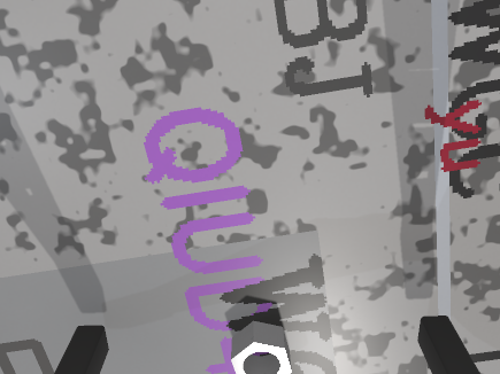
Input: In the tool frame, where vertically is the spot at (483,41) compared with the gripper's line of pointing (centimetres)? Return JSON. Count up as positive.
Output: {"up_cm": 6.5}
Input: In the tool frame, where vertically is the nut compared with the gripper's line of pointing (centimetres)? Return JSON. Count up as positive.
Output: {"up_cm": -1.3}
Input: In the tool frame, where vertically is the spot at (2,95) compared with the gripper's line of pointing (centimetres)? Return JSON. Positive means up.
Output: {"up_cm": 5.4}
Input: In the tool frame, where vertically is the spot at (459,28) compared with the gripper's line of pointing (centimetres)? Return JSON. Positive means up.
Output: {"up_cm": 6.7}
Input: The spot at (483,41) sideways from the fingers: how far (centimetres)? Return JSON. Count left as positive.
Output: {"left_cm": -4.2}
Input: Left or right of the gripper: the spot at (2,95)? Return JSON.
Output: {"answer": "left"}
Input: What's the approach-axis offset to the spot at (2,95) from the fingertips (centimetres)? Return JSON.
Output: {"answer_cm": 0.7}
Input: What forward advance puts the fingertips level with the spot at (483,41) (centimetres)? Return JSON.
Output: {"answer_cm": 0.8}
